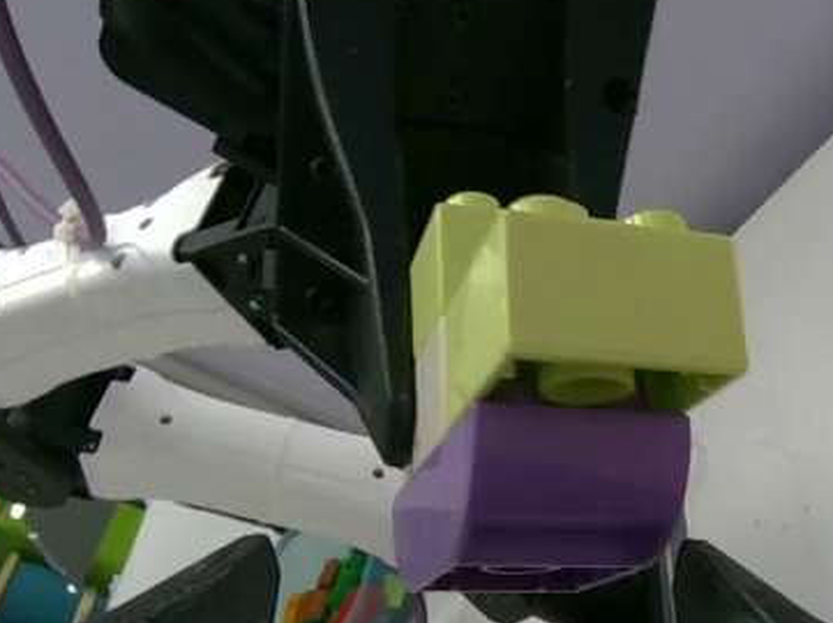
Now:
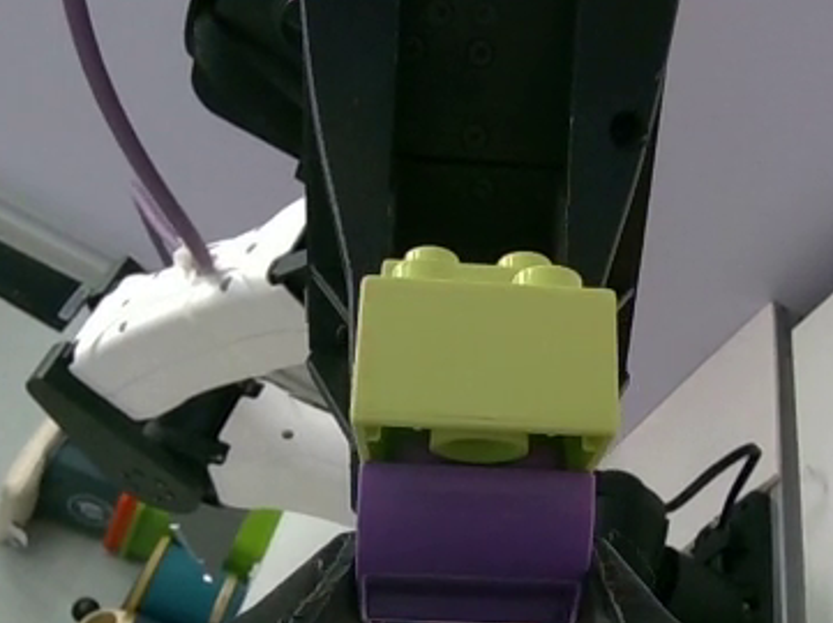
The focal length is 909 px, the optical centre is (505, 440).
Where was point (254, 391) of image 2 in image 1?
[126, 375]
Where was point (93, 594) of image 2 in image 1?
out of view
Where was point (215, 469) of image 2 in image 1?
[87, 458]
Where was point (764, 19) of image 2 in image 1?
hidden
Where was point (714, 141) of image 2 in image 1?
hidden
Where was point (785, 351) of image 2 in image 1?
hidden
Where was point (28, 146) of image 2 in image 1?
out of view
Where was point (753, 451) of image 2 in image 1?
hidden
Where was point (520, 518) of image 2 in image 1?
moved
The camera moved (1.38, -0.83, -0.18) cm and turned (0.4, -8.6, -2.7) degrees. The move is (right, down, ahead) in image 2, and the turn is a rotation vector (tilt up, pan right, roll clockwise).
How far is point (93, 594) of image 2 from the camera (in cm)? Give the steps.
Same point in image 1: out of view, so can't triangulate
Estimated depth: about 243.1 cm
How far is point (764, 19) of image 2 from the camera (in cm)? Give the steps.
Same point in image 1: hidden, so can't triangulate
Estimated depth: about 59.3 cm
